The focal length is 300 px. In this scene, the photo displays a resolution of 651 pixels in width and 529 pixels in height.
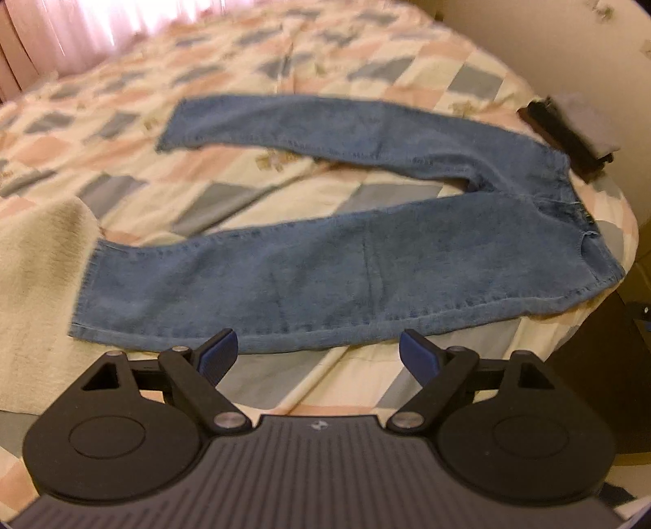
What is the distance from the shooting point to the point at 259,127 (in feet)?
1.73

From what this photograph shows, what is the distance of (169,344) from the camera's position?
0.35 meters

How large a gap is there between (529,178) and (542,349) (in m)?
0.34

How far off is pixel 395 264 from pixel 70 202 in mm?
530

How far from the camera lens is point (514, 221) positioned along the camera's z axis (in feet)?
1.40

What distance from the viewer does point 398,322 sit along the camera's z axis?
0.36m

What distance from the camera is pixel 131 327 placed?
346mm

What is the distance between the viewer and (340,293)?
37.8 centimetres

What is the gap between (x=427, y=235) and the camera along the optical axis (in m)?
0.41

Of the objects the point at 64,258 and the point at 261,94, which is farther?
the point at 261,94

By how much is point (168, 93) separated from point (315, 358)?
0.71 m

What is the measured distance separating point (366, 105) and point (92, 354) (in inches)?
25.98

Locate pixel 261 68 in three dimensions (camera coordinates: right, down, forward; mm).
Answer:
(-151, -481, 635)

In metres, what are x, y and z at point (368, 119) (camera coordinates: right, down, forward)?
(0.090, -0.283, 0.550)

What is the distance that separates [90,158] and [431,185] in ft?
2.32

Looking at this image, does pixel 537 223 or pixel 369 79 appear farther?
pixel 369 79

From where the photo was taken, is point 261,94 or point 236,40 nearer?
point 261,94

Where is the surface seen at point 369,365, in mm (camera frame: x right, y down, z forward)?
(56, 120, 344)

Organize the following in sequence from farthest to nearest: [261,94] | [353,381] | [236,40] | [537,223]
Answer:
1. [236,40]
2. [261,94]
3. [537,223]
4. [353,381]

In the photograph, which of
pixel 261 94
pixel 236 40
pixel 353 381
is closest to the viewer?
pixel 353 381

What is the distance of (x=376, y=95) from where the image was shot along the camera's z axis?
1.980ft

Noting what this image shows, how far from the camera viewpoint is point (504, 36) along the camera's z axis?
1200mm

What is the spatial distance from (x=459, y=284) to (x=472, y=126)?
39.8 cm
